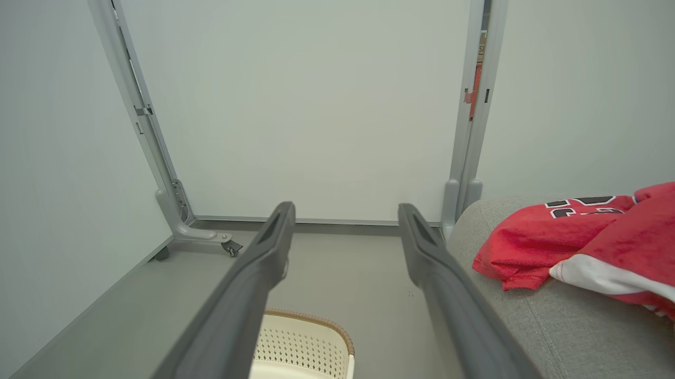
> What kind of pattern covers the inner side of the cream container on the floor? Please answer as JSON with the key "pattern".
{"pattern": "rows of small holes"}
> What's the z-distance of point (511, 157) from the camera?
about 0.740 m
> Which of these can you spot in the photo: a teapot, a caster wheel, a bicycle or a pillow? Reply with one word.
Wheel
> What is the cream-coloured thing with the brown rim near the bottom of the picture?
It is a basket.
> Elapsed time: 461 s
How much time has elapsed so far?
461 seconds
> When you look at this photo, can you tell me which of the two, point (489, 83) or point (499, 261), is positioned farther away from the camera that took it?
point (489, 83)
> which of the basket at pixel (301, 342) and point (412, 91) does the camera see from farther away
point (412, 91)
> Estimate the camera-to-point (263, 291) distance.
about 0.079 m
